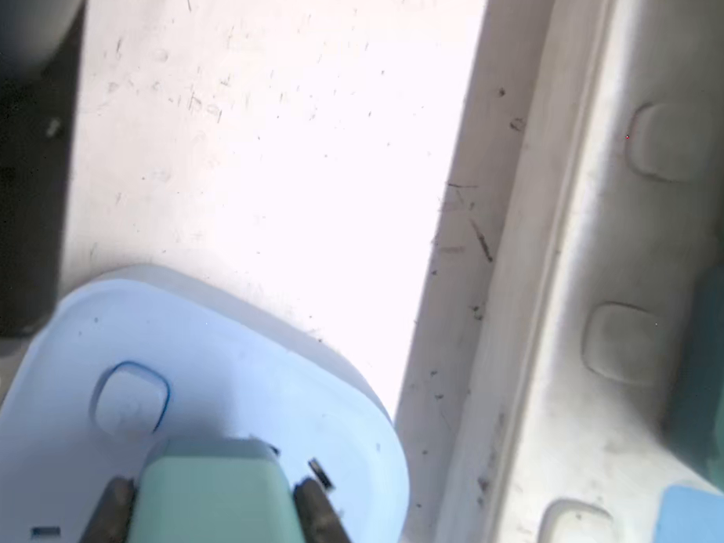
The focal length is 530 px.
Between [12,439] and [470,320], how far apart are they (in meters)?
0.127

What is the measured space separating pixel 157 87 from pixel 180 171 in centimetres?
2.5

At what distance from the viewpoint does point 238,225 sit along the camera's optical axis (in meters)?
0.151

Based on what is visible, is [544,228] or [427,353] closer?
[544,228]

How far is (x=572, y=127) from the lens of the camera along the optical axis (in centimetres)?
13.5

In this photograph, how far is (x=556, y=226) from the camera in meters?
0.135

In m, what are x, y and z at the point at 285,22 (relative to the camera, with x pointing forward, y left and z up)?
(0.147, 0.022, 0.068)

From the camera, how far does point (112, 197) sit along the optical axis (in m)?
0.143

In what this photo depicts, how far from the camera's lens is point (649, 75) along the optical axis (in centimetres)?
13.3

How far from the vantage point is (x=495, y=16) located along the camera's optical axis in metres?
0.157

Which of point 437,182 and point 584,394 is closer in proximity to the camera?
point 584,394

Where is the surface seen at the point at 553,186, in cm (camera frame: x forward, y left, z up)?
(13.8, -4.2, 2.0)

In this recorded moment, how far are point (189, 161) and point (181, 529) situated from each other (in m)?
0.099

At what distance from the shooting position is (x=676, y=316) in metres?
0.139

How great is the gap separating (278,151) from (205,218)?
1.10 inches

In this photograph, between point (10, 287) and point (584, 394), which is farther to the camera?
point (584, 394)

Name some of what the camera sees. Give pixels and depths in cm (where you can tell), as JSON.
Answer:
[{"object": "power strip", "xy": [545, 229], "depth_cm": 13.8}, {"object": "light blue socket block", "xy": [197, 327]}]

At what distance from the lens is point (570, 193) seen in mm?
134
